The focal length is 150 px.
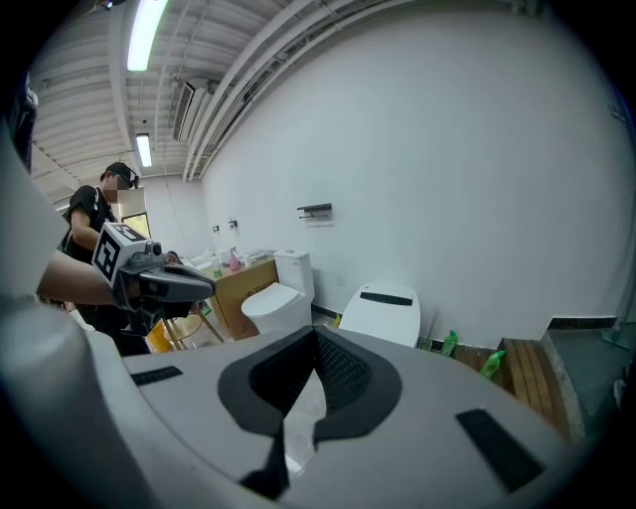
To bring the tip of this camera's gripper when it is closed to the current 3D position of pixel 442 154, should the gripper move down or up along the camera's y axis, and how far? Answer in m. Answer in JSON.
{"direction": "up", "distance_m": 0.590}

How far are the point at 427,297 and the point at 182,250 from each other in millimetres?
5009

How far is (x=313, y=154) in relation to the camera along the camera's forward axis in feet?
3.612

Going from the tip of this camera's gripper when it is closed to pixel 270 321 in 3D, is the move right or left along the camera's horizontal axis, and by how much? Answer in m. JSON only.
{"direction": "left", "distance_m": 0.330}

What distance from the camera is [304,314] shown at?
125.5 cm

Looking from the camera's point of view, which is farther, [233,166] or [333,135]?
[233,166]

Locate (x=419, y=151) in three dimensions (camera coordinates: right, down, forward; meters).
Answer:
(0.588, -0.579, 0.663)

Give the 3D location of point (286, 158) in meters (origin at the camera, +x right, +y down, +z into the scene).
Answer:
(-0.289, -0.900, 1.284)

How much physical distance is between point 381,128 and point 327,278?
123.1 cm

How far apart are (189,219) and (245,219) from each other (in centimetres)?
277.9

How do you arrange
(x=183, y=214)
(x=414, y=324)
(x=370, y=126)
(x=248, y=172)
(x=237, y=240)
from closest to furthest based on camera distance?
1. (x=414, y=324)
2. (x=370, y=126)
3. (x=248, y=172)
4. (x=237, y=240)
5. (x=183, y=214)

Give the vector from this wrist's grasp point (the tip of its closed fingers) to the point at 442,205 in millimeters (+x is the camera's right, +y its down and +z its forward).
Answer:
(706, -317, 565)

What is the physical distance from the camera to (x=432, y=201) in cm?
70.1

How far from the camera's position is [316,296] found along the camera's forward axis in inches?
59.48

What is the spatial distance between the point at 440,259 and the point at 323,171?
1.027 metres

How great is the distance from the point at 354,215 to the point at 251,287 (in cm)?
103.5

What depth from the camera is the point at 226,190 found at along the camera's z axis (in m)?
2.316

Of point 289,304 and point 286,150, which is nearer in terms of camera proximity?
point 289,304

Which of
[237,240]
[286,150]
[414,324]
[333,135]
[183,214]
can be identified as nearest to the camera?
[414,324]

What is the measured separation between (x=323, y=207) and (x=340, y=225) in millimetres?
196

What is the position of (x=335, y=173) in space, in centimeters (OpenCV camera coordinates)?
(13.7, -59.0, 103.7)

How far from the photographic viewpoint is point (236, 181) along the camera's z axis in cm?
200.8

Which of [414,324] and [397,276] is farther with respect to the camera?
[397,276]

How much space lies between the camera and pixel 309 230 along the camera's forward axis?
52.66 inches

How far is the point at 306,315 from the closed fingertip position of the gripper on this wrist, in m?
1.278

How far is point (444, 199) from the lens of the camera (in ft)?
2.151

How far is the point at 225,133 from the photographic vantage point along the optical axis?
70.95 inches
